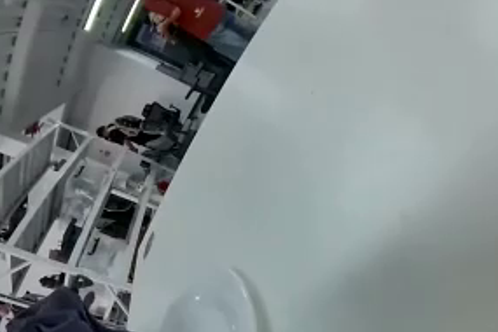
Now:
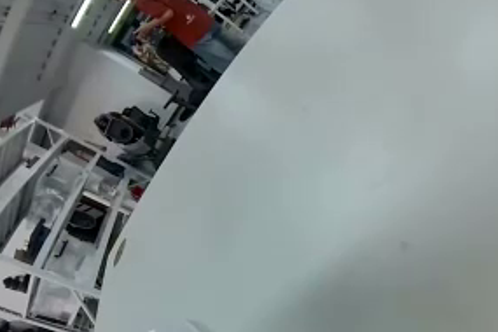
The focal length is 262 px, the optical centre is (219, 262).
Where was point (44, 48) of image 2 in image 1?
[60, 53]
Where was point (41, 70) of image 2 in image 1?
[59, 75]
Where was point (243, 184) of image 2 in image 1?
[264, 169]
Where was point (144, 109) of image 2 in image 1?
[164, 104]
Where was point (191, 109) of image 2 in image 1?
[211, 97]
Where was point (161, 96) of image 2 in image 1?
[180, 90]
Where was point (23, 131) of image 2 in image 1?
[48, 136]
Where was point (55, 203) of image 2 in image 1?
[84, 203]
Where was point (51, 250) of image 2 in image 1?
[84, 248]
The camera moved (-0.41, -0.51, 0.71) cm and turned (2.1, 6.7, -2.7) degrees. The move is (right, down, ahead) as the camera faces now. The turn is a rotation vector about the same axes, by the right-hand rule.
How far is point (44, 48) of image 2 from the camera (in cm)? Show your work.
Match in image 1: (60, 53)
Lens distortion: too large to triangulate
Depth ≈ 326.8 cm
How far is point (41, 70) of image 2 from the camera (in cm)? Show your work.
Match in image 1: (59, 75)
Lens distortion: too large to triangulate
Depth ≈ 362.7 cm
